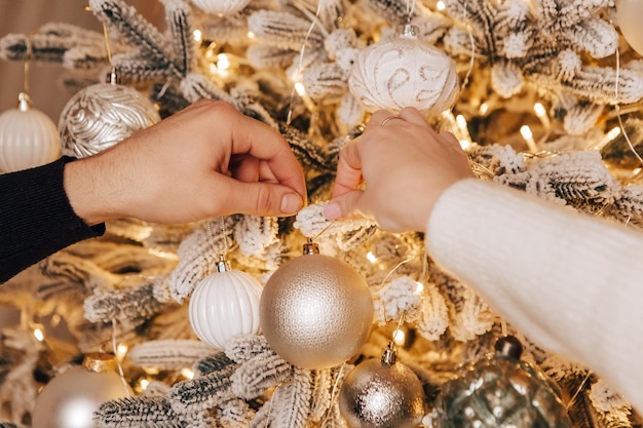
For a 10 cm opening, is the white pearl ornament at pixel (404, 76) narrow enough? Yes.
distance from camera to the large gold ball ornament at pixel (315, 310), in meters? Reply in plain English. From the viewpoint of this photo, the large gold ball ornament at pixel (315, 310) is 0.722 m away.
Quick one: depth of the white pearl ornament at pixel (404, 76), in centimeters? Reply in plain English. The estimated depth of the white pearl ornament at pixel (404, 76) from the camera is 75.1 cm.
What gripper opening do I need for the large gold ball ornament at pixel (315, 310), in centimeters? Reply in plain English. The large gold ball ornament at pixel (315, 310) measures 8.2 cm across.
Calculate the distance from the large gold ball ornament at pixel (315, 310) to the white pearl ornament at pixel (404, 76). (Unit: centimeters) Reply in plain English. Taking depth into account, the large gold ball ornament at pixel (315, 310) and the white pearl ornament at pixel (404, 76) are 18.6 cm apart.
